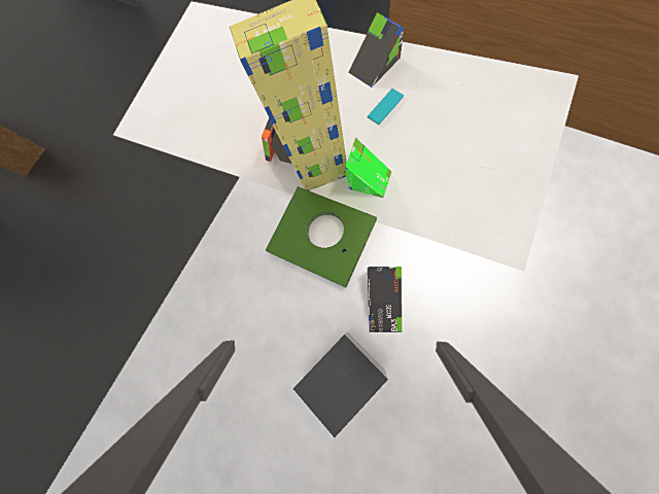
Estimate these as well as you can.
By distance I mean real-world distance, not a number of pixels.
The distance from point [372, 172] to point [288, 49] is 0.201 m.
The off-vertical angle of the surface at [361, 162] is 39 degrees.
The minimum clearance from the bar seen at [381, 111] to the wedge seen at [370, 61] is 0.028 m.
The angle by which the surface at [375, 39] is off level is 35 degrees.
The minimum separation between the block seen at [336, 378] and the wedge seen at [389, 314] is 0.019 m.
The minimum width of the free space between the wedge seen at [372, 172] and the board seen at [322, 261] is 0.028 m.
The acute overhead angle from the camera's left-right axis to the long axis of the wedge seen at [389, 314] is 90 degrees.
